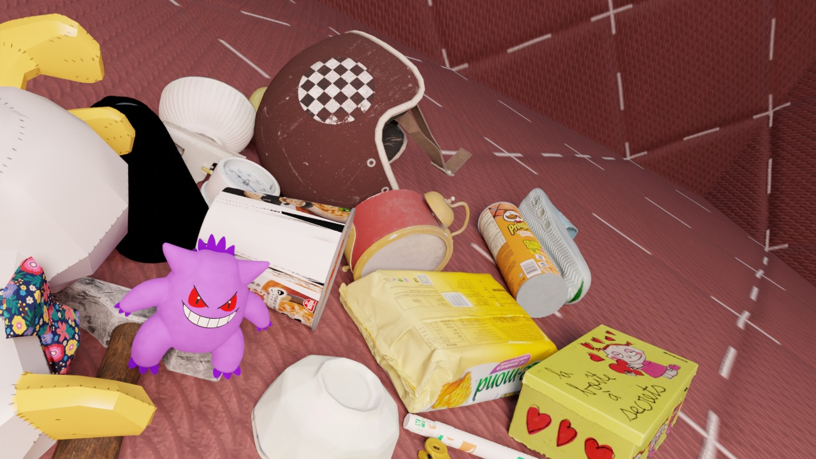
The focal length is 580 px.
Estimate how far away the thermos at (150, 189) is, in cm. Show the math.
Edge pixels: (132, 97), (160, 263)
Physical size across the line of sight ~ 16.6 cm
Apparent size = sqrt((160 - 132)**2 + (263 - 97)**2) = 168 px
Distance from the camera = focal length * physical size / apparent size = 580 * 16.6 / 168 = 57.3 cm
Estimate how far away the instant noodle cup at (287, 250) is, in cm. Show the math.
Edge pixels: (201, 225), (337, 271)
Physical size across the line of sight ~ 13.7 cm
Apparent size = sqrt((337 - 201)**2 + (271 - 225)**2) = 144 px
Distance from the camera = focal length * physical size / apparent size = 580 * 13.7 / 144 = 55.2 cm
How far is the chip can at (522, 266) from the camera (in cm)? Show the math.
Edge pixels: (489, 204), (552, 313)
Physical size across the line of sight ~ 19.4 cm
Apparent size = sqrt((552 - 489)**2 + (313 - 204)**2) = 126 px
Distance from the camera = focal length * physical size / apparent size = 580 * 19.4 / 126 = 89.3 cm
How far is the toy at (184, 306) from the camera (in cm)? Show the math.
Edge pixels: (115, 306), (266, 306)
Physical size across the line of sight ~ 10.4 cm
Apparent size = 266 - 115 = 151 px
Distance from the camera = focal length * physical size / apparent size = 580 * 10.4 / 151 = 39.9 cm
